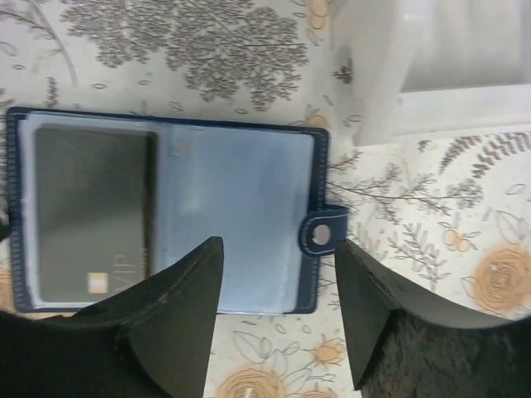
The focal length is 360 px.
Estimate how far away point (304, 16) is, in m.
0.184
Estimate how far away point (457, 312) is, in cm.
7.5
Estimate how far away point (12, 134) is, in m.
0.171
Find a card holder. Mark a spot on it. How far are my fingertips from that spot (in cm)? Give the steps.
Where the fingertips would meet: at (278, 247), depth ≈ 14.9 cm
Card holder: at (131, 186), depth ≈ 17.9 cm
Forward = object depth - fingertip depth = 17.9 - 14.9 = 3.0 cm
Right of the fingertips ≈ -7.4 cm
Down from the fingertips ≈ -2.7 cm
Straight-line distance = √(forward² + right² + down²) = √(3.0² + (-7.4)² + (-2.7)²) = 8.4 cm
